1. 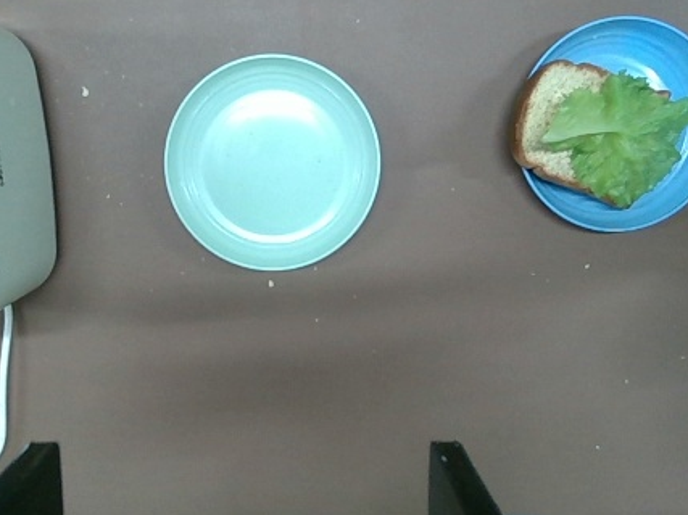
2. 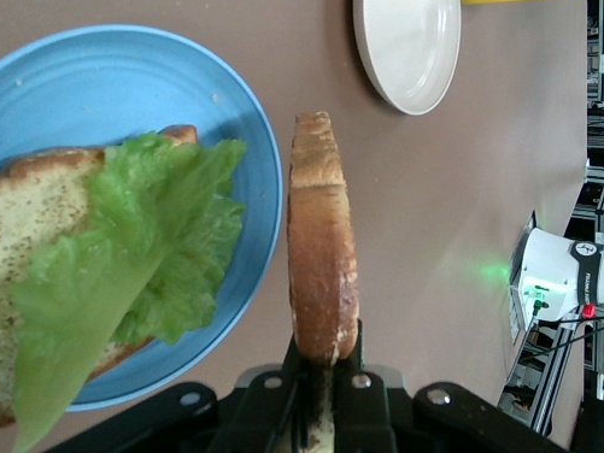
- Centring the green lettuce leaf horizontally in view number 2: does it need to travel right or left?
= right
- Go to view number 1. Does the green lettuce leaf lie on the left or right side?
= right
